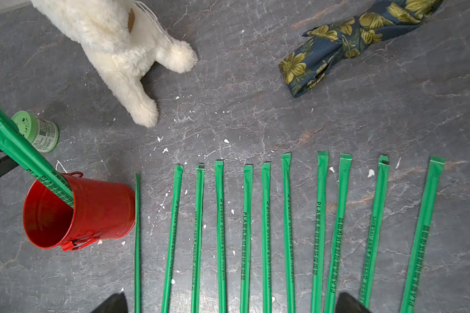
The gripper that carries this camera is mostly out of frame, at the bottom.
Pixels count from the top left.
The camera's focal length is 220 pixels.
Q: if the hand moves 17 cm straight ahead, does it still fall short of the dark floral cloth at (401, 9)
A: yes
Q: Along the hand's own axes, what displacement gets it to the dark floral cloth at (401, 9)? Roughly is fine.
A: 20 cm to the right; 14 cm up; 25 cm forward
